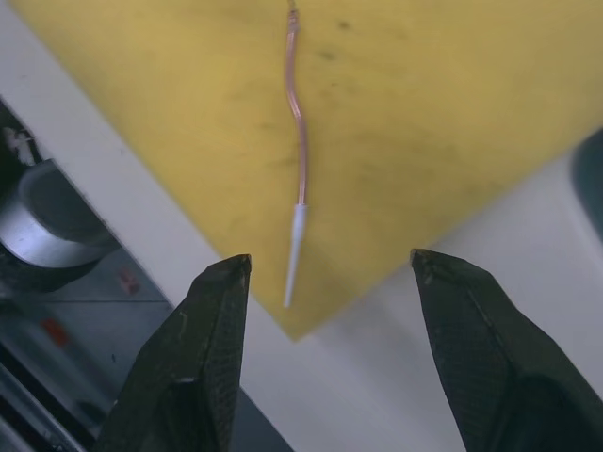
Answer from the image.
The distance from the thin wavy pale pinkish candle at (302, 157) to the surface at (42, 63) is 4.7 in.
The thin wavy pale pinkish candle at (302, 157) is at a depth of 5.5 in.
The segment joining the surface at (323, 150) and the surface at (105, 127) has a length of 3.7 in.
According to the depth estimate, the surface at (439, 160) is 5.4 in from the camera.
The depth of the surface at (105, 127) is 6.2 in.
